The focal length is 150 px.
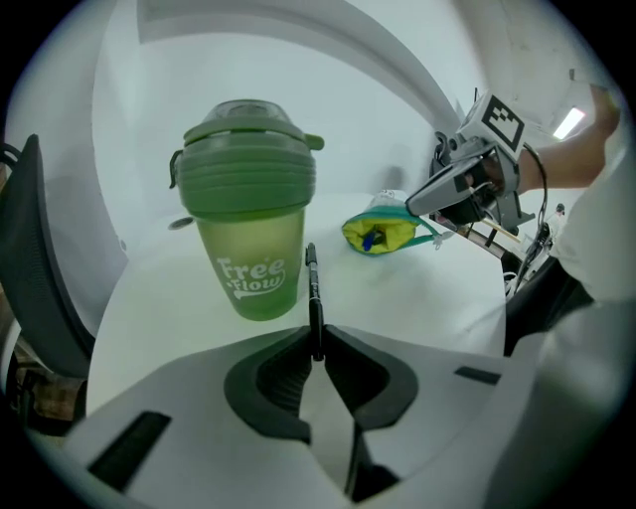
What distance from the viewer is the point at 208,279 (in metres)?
0.154

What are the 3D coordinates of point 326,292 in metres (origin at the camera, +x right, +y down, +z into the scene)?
(0.010, 0.045, 0.164)

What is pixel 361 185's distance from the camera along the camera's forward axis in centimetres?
73.0

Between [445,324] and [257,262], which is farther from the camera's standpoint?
[445,324]

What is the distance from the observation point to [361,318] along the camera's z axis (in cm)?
14.0

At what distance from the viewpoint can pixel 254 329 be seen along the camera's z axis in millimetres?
117

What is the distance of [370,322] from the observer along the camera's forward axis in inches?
5.38

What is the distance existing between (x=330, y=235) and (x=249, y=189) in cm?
22.7

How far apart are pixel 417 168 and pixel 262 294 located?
1.291 metres

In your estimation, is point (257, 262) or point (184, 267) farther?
point (184, 267)

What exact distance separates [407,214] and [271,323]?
0.195 metres

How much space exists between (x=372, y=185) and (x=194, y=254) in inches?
33.37

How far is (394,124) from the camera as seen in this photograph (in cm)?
60.8

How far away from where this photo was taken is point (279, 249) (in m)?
0.094

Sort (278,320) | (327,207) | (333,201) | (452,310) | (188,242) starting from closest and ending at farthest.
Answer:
(278,320) < (452,310) < (188,242) < (327,207) < (333,201)

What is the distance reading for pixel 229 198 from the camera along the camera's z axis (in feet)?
0.198

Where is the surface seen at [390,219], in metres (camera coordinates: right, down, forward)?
(0.094, -0.044, 0.182)
